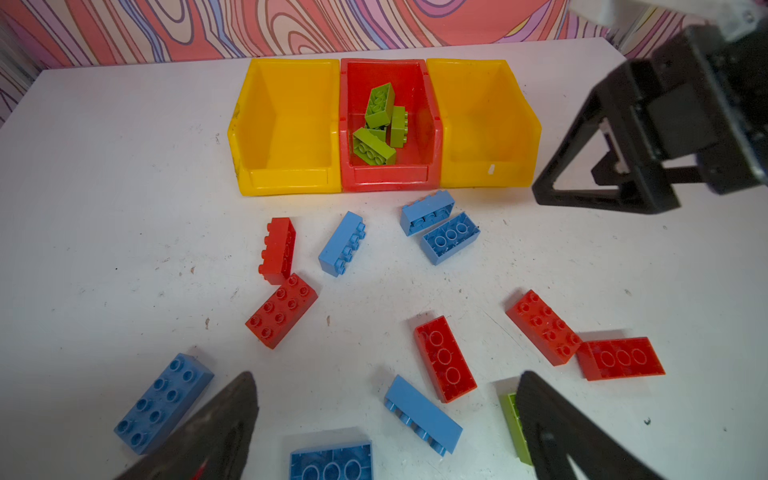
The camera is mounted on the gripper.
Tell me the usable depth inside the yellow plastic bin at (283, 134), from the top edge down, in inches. 3.0
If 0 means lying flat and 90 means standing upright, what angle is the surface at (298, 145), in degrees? 0
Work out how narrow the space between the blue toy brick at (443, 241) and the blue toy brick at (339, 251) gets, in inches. 2.6
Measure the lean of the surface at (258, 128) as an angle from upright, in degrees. 3
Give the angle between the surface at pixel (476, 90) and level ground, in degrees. 89
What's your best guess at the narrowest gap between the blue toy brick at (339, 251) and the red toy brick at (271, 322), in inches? 0.9
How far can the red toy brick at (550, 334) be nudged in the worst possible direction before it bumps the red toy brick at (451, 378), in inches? 2.5
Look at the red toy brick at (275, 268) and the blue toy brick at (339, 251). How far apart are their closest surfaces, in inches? 1.4
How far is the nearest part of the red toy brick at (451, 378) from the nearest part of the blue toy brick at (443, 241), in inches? 2.3
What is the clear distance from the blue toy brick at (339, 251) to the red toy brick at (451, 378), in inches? 3.8
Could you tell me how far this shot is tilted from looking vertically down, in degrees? 30
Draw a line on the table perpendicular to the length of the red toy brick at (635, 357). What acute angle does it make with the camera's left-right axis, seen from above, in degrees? 83
